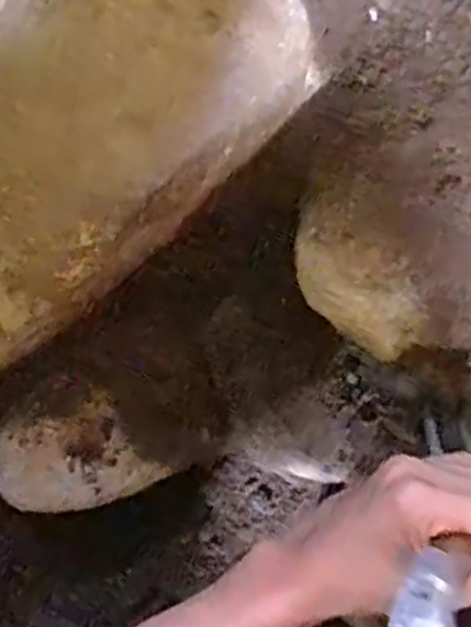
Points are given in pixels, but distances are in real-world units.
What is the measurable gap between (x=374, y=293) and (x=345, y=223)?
0.044 meters

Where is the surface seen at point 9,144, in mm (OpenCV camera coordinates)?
(-120, -90, 401)

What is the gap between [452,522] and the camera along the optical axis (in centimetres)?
40.5

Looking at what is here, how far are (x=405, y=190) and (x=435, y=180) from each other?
17mm

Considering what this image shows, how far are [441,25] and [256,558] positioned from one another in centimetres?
32.6

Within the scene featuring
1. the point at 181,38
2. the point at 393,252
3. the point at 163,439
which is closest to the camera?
the point at 181,38

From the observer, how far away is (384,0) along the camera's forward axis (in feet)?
1.539

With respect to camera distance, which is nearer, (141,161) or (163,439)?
(141,161)

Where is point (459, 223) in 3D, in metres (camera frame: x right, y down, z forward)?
(0.124, -0.051, 0.452)

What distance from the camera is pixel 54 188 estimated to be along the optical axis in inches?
16.16

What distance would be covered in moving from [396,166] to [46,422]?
0.895 feet

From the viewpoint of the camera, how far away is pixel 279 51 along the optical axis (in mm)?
394

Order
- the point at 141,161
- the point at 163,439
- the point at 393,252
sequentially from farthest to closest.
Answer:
1. the point at 163,439
2. the point at 393,252
3. the point at 141,161

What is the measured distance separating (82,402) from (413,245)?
0.230m

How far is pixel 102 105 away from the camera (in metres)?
0.375

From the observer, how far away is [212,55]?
0.363 m

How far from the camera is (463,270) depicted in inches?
18.02

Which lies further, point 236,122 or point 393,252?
point 393,252

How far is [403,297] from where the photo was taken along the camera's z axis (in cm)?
46.2

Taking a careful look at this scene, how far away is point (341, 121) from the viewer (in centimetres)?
48.1

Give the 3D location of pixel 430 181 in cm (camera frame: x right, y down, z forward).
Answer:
(10.9, -7.5, 45.4)

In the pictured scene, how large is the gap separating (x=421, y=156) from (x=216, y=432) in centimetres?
24.0

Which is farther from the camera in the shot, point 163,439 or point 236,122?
point 163,439
